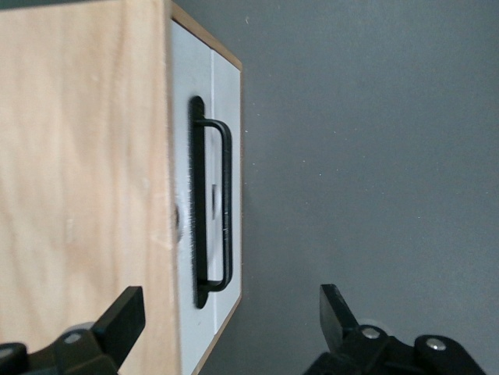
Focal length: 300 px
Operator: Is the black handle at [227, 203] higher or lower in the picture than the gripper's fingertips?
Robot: higher
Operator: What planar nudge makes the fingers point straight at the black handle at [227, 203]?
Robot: 1.3cm to the left, 4.0cm up
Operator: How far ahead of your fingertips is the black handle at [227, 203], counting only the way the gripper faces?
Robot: 12.0cm
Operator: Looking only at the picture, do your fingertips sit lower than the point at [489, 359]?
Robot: no
